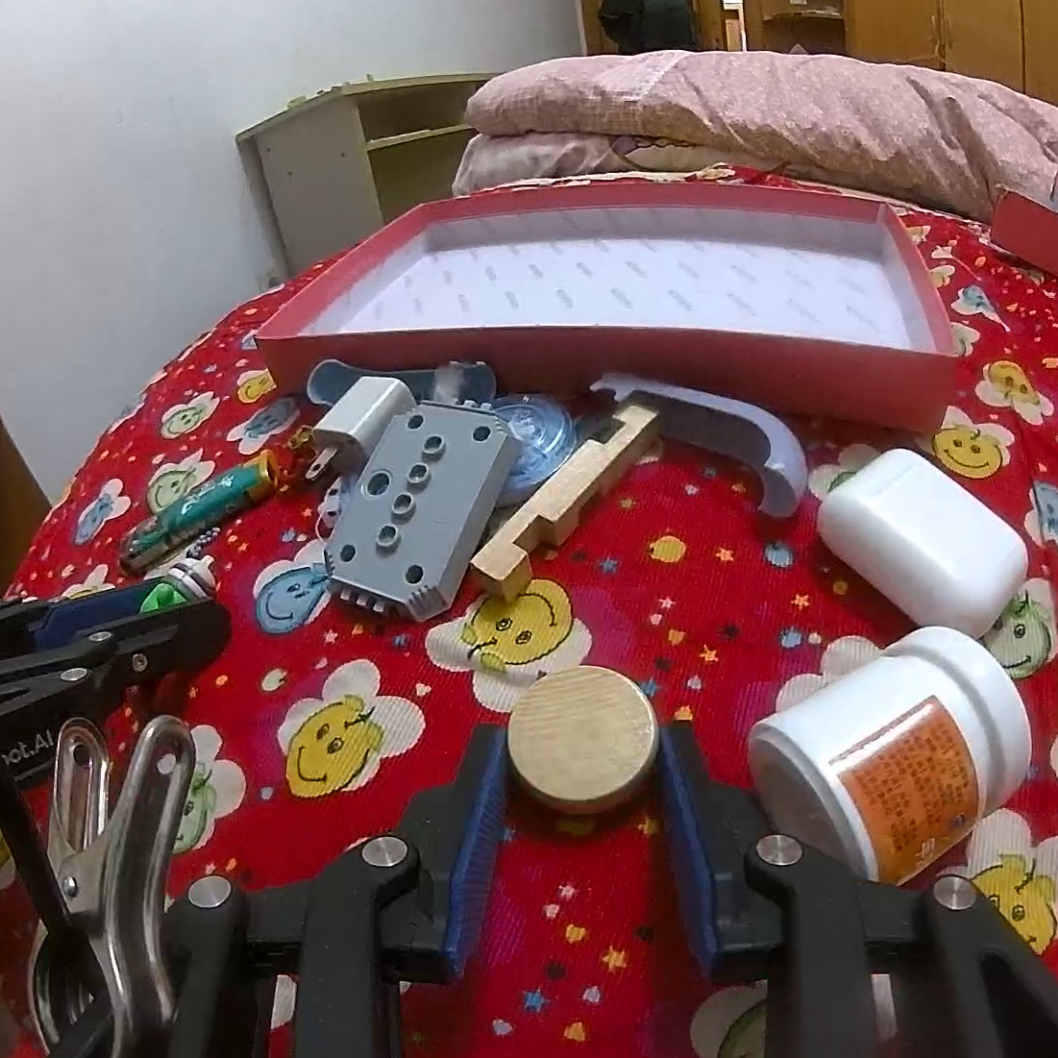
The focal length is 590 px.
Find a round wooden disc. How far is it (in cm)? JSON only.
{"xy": [584, 750], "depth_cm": 11.5}
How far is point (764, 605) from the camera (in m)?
0.14
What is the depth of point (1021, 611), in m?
0.13
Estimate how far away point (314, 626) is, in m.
0.16
